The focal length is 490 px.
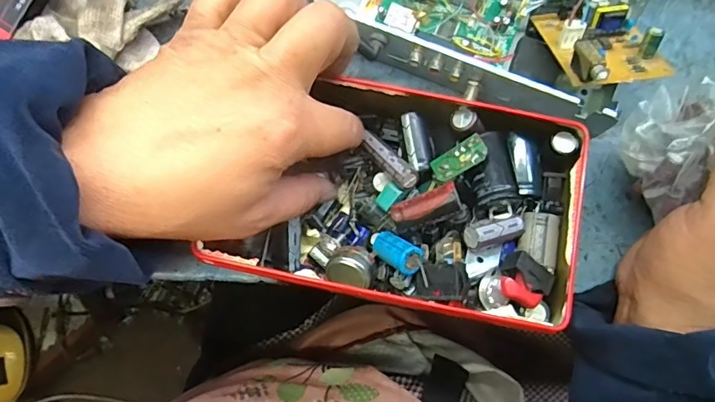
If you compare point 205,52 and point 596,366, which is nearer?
point 205,52

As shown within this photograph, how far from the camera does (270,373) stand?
0.384 metres

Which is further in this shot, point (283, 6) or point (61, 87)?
point (283, 6)

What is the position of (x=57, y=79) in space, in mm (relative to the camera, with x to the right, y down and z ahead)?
(-118, -48, 193)

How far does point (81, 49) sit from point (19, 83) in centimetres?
3.6

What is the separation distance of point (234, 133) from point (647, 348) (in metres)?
0.239

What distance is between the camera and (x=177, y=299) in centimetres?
110.1

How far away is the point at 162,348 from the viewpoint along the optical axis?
1080mm

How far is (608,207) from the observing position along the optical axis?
0.334 meters

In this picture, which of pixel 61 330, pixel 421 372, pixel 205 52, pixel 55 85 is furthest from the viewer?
pixel 61 330

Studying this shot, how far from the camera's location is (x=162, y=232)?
0.724 ft

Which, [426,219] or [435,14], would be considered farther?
[435,14]

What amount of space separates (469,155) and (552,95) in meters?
0.085

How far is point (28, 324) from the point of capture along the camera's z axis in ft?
3.168

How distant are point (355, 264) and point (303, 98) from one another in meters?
0.096

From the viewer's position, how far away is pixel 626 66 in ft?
0.993

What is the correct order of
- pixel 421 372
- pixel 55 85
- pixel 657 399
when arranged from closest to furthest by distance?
pixel 55 85, pixel 657 399, pixel 421 372

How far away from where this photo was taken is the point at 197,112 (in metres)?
0.215

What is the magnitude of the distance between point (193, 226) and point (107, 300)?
3.340 ft

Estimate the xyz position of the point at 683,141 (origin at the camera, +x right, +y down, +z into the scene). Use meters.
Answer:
(0.177, -0.032, 0.266)

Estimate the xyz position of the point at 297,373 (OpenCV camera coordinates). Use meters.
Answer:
(-0.046, 0.133, 0.380)

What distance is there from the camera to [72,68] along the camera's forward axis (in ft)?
0.662

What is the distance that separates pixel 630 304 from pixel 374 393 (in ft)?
0.585
